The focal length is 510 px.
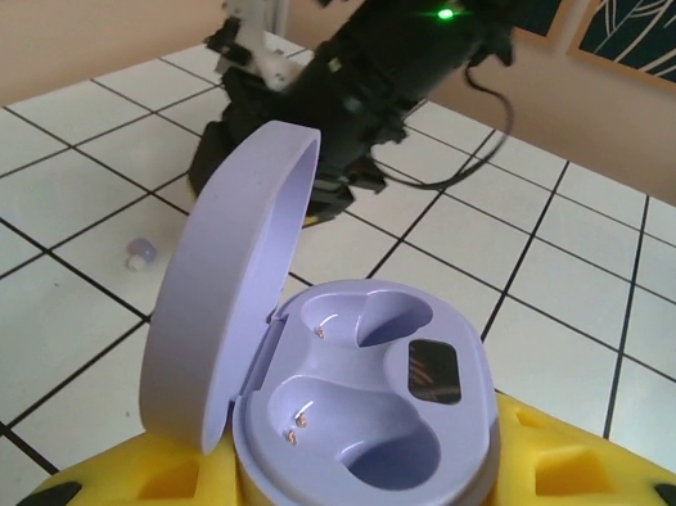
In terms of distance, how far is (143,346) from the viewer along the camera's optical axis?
0.33 metres

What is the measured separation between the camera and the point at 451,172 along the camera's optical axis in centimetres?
55.9

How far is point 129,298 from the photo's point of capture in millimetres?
357

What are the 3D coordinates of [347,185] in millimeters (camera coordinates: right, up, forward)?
(6, 40, 297)

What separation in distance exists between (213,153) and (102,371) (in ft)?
0.50

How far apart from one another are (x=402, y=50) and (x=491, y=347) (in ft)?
0.78

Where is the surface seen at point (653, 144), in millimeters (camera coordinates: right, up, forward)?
(401, 138, 631)

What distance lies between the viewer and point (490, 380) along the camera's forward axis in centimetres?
8.3

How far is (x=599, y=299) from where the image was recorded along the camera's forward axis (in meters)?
0.44

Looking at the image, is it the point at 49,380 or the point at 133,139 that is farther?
the point at 133,139

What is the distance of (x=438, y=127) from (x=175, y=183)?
33.7cm

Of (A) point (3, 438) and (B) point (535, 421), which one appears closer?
(B) point (535, 421)

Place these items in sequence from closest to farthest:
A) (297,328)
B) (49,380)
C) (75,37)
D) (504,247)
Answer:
(297,328) < (49,380) < (504,247) < (75,37)

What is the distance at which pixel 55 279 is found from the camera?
0.36 meters

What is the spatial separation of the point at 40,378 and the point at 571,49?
0.66m

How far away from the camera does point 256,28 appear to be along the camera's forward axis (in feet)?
0.98

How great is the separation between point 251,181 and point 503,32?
206 mm

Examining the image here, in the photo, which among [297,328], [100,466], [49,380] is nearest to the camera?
[100,466]

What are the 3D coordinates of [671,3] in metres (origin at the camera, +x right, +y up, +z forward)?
(0.373, 0.280, 0.551)

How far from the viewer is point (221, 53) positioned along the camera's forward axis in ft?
1.00

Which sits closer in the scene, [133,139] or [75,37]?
[133,139]

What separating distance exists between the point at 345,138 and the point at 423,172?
11.85 inches

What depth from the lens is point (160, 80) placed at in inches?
23.44
